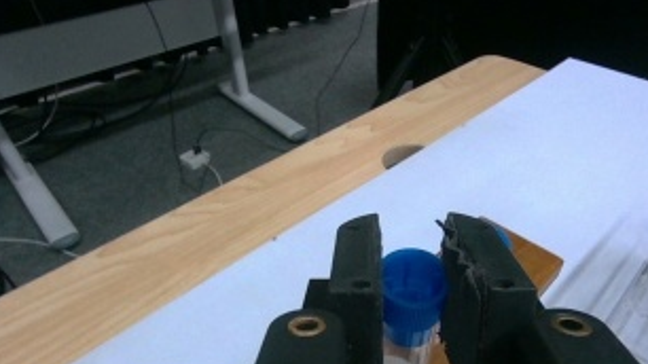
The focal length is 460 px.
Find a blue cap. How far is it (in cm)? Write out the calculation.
Pixel: (414, 265)
Endpoints: (415, 250), (415, 346)
Span in the image = 346 - 250 = 96 px
True span ~ 2.0 cm
Distance = focal length * true span / span in the image = 460 * 2.0 / 96 = 9.6 cm
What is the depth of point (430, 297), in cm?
9.1
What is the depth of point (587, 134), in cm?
38.3
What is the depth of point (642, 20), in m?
0.918
